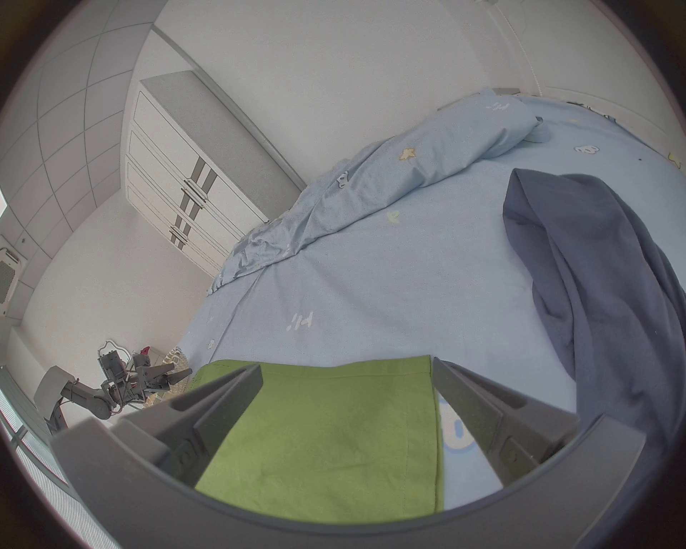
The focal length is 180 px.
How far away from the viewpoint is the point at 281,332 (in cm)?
28.1

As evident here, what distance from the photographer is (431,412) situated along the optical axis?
0.336 feet

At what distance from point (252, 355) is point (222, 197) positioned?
125.2 centimetres

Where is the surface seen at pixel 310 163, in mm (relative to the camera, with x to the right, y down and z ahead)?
(-250, -871, 1312)

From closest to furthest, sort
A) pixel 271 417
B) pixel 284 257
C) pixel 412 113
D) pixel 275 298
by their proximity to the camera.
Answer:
1. pixel 271 417
2. pixel 275 298
3. pixel 284 257
4. pixel 412 113

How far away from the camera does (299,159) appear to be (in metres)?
1.299

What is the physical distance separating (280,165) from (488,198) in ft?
5.133

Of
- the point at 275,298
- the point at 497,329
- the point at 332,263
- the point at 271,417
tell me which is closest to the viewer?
the point at 497,329

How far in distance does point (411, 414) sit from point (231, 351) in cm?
37.9

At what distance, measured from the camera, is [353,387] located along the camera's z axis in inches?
5.73

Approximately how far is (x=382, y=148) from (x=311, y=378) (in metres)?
0.505

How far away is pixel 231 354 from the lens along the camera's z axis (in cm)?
33.6

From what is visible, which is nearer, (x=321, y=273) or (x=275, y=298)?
(x=321, y=273)

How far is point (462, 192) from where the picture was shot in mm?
233

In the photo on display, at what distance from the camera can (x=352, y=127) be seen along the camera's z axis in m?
1.037

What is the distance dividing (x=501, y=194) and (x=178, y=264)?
281.9 cm

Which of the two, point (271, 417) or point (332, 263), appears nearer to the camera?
point (271, 417)

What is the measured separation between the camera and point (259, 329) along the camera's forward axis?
12.98 inches

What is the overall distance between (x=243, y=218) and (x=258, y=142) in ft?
2.120

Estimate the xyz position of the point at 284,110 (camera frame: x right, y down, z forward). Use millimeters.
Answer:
(-416, -1170, 1019)

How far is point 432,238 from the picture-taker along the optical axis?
0.215 m

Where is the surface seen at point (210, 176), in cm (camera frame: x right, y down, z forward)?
(-86.4, -65.0, 97.0)

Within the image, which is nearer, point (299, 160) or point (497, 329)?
point (497, 329)
